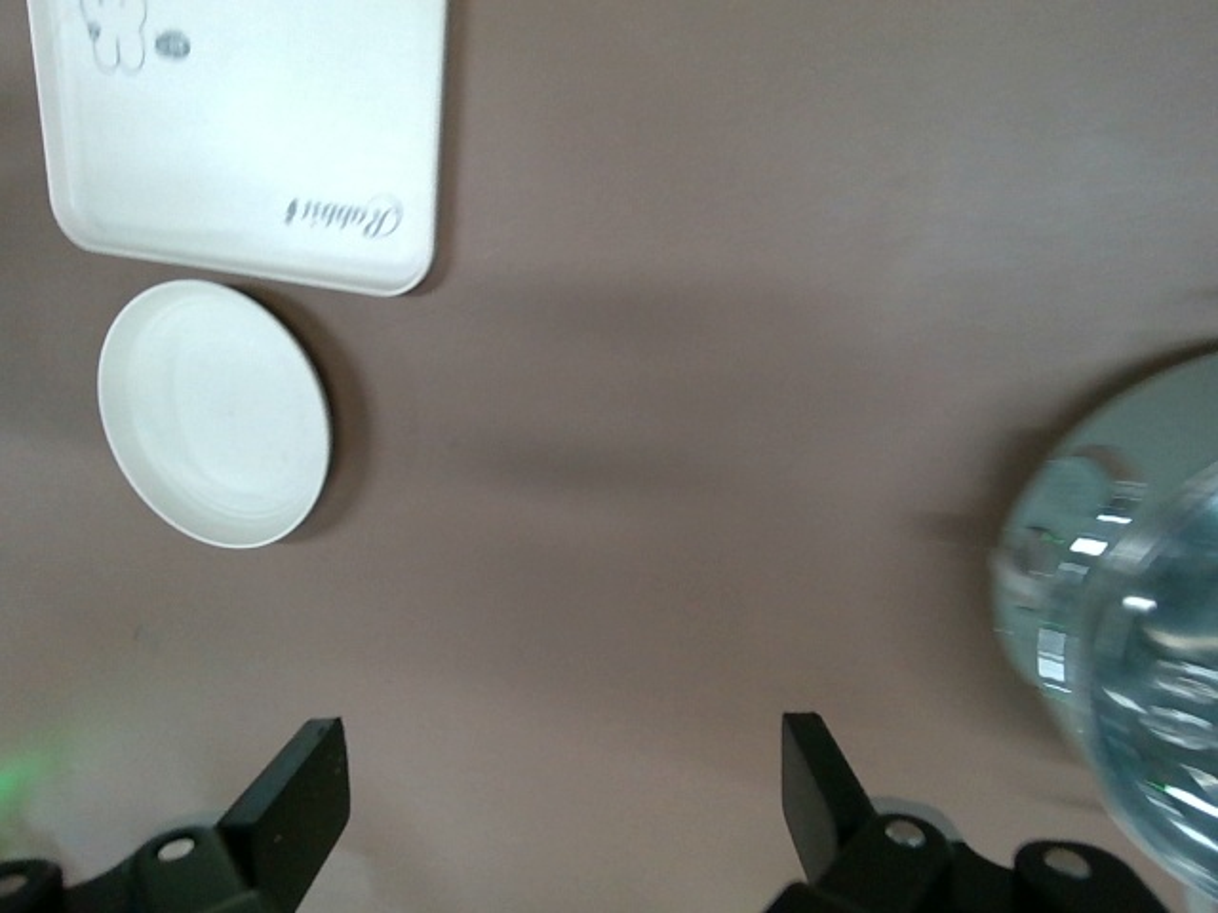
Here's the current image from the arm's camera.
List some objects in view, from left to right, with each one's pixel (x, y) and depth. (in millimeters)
1. small white round dish: [212, 411], 553 mm
2. white rectangular tray: [286, 139], 476 mm

